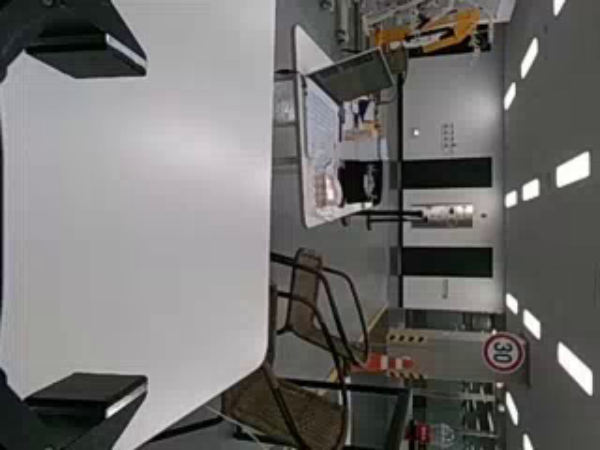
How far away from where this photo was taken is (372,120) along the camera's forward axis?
6.534 feet

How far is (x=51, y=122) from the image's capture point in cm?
31.6

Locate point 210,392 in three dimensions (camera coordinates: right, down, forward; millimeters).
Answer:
(-111, 213, 530)

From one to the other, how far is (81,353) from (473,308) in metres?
9.176

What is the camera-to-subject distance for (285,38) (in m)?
3.084

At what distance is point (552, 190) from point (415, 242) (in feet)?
11.596

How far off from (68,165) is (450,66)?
9.121 meters

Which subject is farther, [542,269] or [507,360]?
[542,269]

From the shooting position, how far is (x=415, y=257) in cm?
869.0

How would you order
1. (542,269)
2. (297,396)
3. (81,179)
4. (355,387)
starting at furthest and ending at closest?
(542,269) > (355,387) > (297,396) > (81,179)

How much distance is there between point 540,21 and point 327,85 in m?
6.237

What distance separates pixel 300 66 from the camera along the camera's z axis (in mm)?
1195

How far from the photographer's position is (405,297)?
28.968 feet

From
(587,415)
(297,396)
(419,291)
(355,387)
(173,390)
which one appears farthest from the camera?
(419,291)

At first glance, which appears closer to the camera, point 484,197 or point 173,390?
point 173,390

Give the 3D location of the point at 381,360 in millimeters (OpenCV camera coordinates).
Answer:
(939, 1557, 4583)

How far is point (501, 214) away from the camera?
8123 millimetres

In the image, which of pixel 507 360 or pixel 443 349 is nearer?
pixel 507 360

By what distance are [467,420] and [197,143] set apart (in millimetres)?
10130

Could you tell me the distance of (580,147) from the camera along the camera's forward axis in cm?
434.4

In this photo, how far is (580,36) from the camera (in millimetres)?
4340

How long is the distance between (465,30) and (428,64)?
2715 millimetres

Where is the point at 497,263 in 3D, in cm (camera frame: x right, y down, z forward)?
(420.3, 82.1, 824.1)
